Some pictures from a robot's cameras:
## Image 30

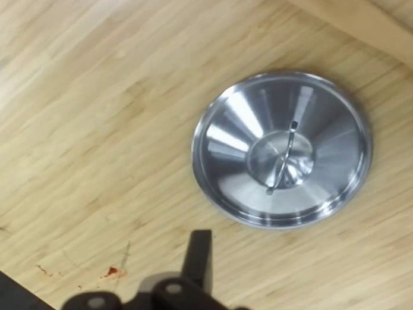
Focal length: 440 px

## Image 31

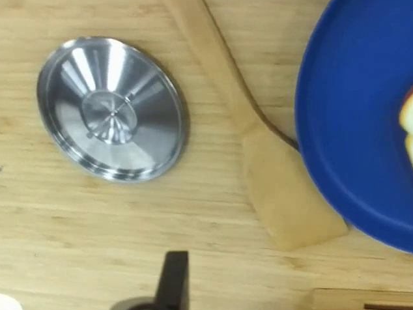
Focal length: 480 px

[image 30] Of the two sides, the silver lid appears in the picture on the right.
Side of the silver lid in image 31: left.
